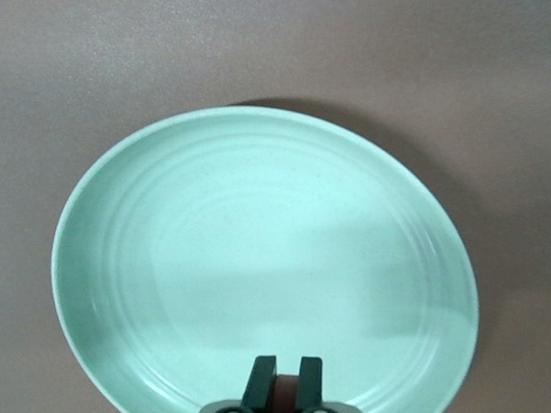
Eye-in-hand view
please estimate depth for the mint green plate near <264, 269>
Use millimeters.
224 mm.
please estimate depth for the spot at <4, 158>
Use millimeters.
237 mm.
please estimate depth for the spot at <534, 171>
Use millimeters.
188 mm.
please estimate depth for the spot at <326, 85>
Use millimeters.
193 mm.
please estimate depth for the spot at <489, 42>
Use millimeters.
175 mm.
